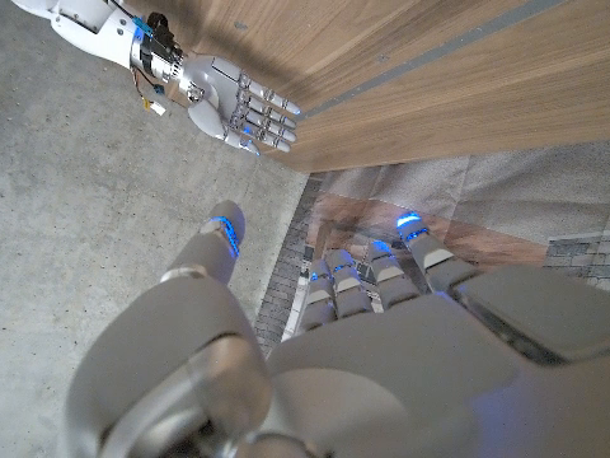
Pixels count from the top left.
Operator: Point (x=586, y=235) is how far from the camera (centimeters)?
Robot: 46.3 centimeters.
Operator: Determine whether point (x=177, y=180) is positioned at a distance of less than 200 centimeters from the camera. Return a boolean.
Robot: True
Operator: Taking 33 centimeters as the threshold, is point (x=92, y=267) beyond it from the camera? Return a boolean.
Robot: True
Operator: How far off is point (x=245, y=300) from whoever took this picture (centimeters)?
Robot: 102.0 centimeters.
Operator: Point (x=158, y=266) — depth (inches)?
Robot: 33.4 inches.
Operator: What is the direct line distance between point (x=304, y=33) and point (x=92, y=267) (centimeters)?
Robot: 77.5 centimeters.
